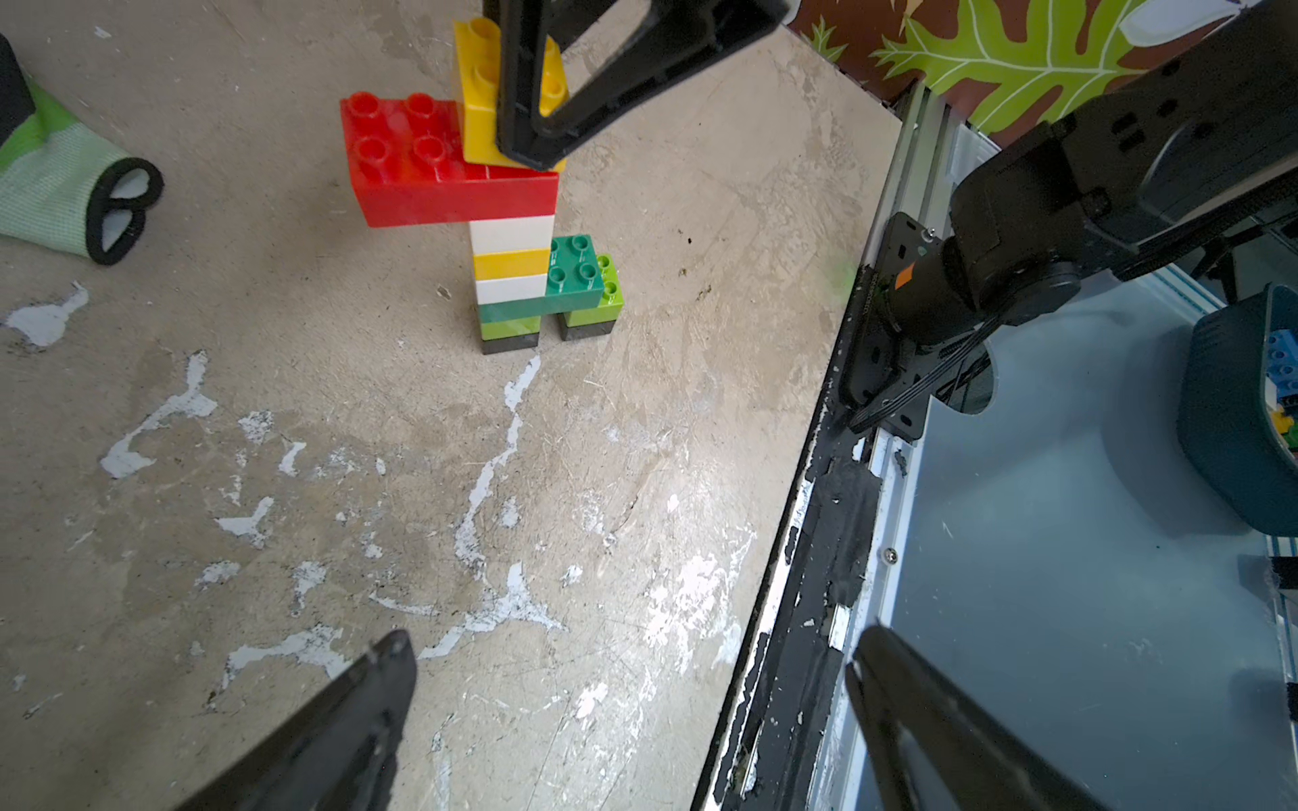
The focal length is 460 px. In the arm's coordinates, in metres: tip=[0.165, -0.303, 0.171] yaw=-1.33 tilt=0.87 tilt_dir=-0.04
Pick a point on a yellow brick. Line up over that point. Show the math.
Yellow brick: pixel (520, 263)
Where the gripper would land: (550, 608)
Error right in the picture: about -0.032 m
Error up in the picture: about 0.129 m
Picture right, in the arm's axes = (cos(yaw), sin(yaw)) = (cos(-1.33), sin(-1.33)) = (0.238, -0.971)
Picture up, in the arm's axes = (-sin(yaw), cos(yaw)) = (0.971, 0.238)
Move = error right * picture right + error up * picture up = -0.032 * (0.238, -0.971) + 0.129 * (0.971, 0.238) = (0.118, 0.062) m
New position = tip + move = (0.165, -0.303) + (0.118, 0.062) = (0.283, -0.241) m
Length of the move = sqrt(0.118^2 + 0.062^2) = 0.133 m
Already lined up (within 0.02 m)? 0.133 >= 0.02, so no
